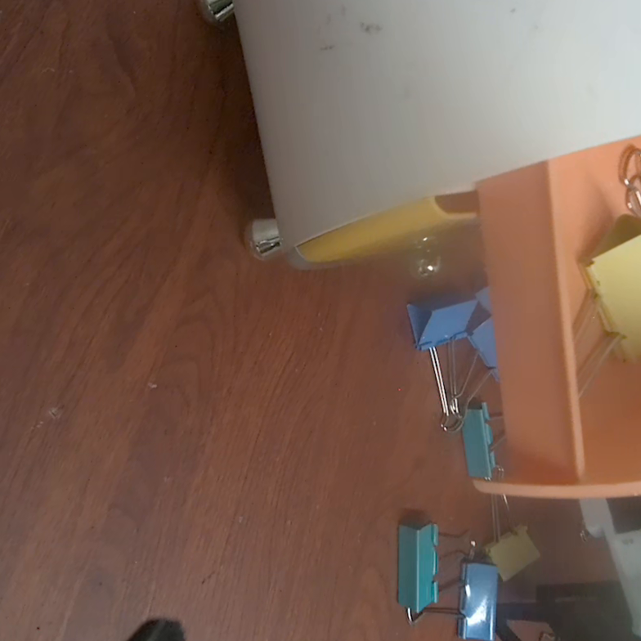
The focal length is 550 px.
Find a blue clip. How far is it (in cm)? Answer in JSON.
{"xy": [476, 419], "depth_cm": 43.0}
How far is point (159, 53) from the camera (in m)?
0.293
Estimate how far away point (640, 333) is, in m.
0.225
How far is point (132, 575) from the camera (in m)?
0.272
